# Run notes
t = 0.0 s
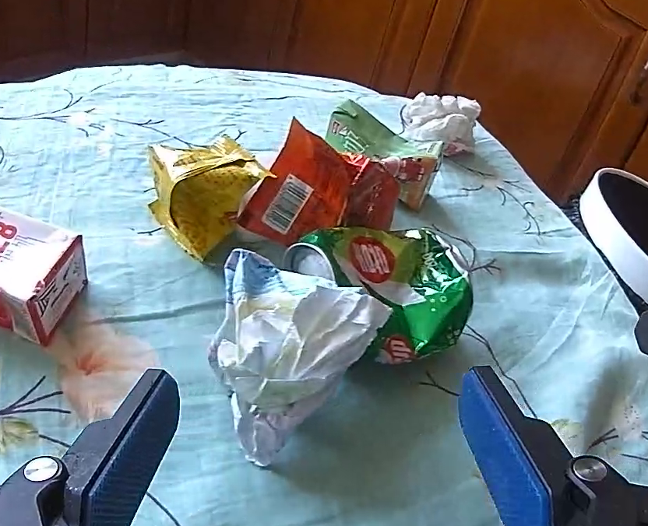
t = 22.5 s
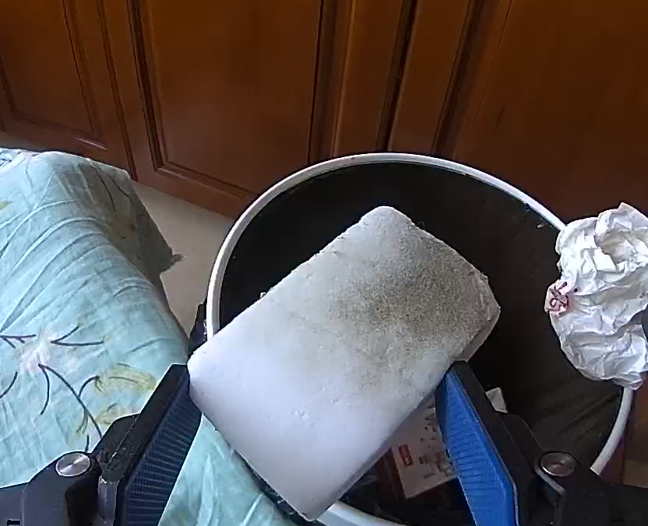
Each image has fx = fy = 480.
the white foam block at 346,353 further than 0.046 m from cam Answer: yep
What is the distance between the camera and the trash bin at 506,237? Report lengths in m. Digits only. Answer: 0.275
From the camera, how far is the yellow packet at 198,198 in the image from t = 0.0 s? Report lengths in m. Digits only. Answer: 0.235
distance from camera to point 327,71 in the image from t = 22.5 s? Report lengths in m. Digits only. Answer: 0.548
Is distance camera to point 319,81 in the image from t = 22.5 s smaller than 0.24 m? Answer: nope
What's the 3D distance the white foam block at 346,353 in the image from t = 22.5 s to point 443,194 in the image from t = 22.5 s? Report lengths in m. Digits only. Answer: 0.185
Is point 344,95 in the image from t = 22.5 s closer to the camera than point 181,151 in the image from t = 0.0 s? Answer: nope
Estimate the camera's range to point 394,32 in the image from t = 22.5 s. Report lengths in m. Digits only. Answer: 0.472
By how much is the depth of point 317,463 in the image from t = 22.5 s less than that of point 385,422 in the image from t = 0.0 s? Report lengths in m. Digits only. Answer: 0.107
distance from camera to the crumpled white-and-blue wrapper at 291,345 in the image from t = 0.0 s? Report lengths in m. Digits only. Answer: 0.154
